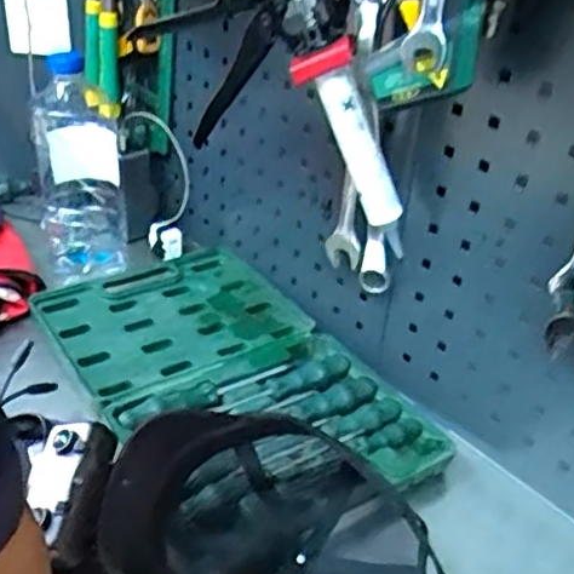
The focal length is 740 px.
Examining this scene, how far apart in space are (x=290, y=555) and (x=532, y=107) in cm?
39.4

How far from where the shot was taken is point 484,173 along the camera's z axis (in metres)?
0.635

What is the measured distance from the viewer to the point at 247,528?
60.1cm

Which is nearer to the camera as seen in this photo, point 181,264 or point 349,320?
point 349,320

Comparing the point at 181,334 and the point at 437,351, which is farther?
the point at 181,334

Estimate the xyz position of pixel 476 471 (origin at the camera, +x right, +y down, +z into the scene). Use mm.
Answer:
(174, 170, 678)

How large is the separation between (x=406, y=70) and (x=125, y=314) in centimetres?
44.4

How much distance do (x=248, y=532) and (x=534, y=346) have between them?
0.285m

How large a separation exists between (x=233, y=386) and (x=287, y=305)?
0.567 ft

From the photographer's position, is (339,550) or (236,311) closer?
(339,550)

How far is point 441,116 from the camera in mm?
637

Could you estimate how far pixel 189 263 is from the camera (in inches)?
36.96

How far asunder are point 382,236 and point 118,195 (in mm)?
399

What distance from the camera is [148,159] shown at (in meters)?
0.989

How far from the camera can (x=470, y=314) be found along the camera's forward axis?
68.5 centimetres

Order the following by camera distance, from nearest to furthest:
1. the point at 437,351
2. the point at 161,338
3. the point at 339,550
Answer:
the point at 339,550 → the point at 437,351 → the point at 161,338

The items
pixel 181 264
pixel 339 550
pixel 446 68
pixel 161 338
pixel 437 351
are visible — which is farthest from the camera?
pixel 181 264

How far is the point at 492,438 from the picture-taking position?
27.82 inches

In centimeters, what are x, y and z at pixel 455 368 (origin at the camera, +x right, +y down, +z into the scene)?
(16.2, 7.9, 71.3)

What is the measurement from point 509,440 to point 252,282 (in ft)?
1.205

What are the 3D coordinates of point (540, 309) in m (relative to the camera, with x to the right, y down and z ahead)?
(0.211, 0.019, 0.624)

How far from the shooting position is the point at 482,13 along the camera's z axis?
0.533 m

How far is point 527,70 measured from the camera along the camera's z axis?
0.578 m
